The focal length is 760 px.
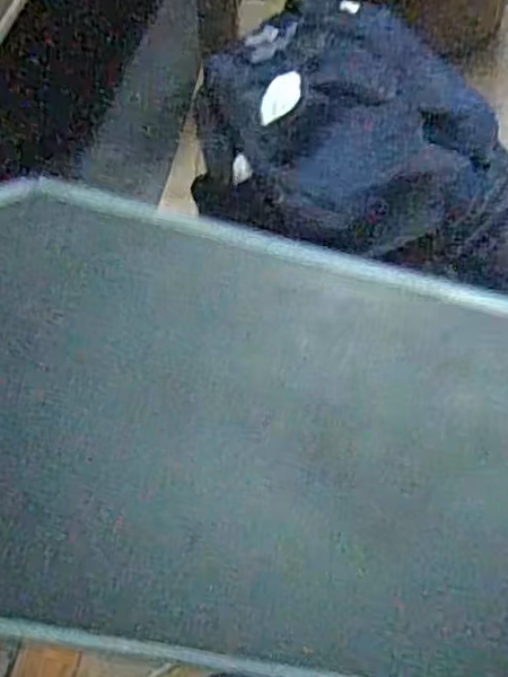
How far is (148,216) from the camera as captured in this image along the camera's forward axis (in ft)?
1.454

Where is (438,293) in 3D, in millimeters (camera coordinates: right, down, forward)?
(96, -23, 413)

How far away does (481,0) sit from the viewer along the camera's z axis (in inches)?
63.57

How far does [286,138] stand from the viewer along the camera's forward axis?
3.072 feet

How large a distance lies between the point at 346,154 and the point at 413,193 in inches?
4.18

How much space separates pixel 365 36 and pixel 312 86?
13.2cm

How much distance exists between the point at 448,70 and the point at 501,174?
0.156m

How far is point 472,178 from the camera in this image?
102.8cm

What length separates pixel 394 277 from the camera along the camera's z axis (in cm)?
41.8

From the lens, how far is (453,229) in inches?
40.91

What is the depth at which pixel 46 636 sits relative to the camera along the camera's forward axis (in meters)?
0.340

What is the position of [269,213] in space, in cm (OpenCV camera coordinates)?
(1.7, -15.9, 99.1)

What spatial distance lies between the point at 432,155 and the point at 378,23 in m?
0.189

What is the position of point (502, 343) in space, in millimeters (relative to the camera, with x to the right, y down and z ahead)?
(129, 3, 410)

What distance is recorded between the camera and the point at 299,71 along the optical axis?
910mm

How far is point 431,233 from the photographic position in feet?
3.391
